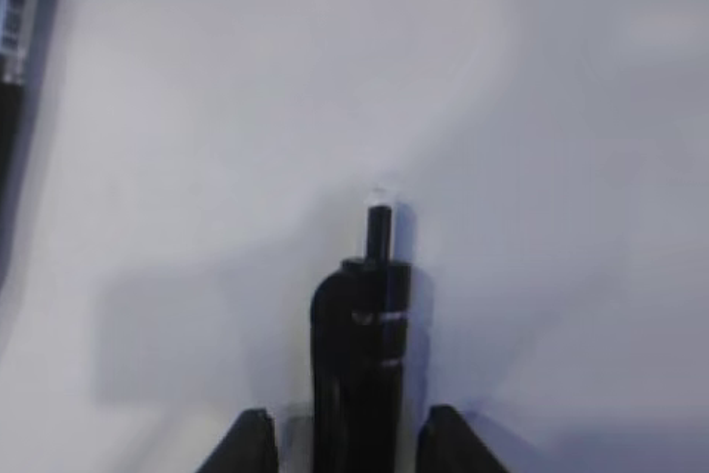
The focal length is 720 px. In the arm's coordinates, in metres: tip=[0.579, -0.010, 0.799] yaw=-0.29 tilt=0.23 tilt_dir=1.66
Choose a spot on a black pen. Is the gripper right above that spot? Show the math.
Black pen: at (355, 393)
Where the gripper would land: (342, 427)
Error right in the picture ≈ 0.003 m
Error up in the picture ≈ 0.008 m
Picture right, in the arm's axes = (cos(yaw), sin(yaw)) = (cos(-0.29), sin(-0.29)) = (0.958, -0.286)
Picture up, in the arm's axes = (-sin(yaw), cos(yaw)) = (0.286, 0.958)
Move = error right × picture right + error up × picture up = 0.003 × (0.958, -0.286) + 0.008 × (0.286, 0.958) = (0.005, 0.007) m
Goal = tip + move = (0.579, -0.010) + (0.005, 0.007) = (0.584, -0.003) m
Length of the move = √(0.005² + 0.007²) = 0.009 m
Lined up (within 0.02 m)? 0.009 < 0.02, so yes
